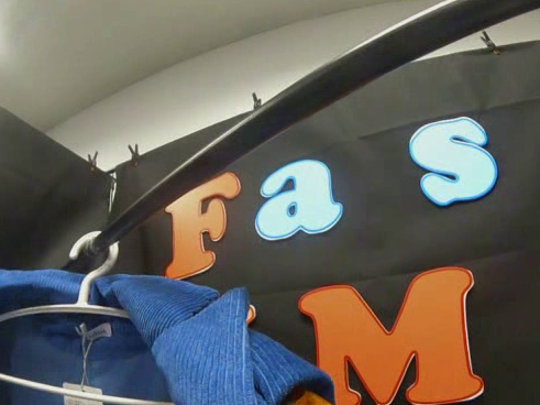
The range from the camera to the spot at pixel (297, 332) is 76 cm.
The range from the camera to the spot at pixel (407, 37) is 12 cm.
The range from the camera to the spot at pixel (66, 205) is 114 cm.
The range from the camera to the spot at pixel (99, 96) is 230 cm.
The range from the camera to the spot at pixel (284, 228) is 94 cm.
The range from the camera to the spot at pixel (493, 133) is 79 cm.
